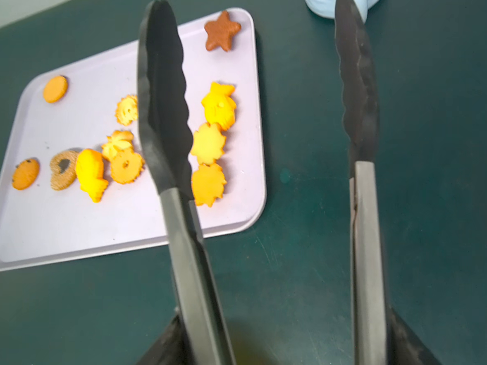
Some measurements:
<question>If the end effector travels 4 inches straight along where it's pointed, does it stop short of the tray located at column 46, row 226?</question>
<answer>Yes</answer>
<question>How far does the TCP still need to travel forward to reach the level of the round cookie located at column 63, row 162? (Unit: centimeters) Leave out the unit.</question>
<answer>27.0</answer>
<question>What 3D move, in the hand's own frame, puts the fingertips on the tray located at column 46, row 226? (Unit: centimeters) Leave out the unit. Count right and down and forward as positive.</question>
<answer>[-30.3, 13.1, 21.8]</answer>
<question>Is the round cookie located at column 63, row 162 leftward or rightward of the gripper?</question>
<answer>left</answer>
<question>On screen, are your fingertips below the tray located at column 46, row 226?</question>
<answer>Yes</answer>
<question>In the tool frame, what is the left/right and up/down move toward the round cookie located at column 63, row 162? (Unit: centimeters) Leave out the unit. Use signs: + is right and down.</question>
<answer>[-29.8, 7.2]</answer>
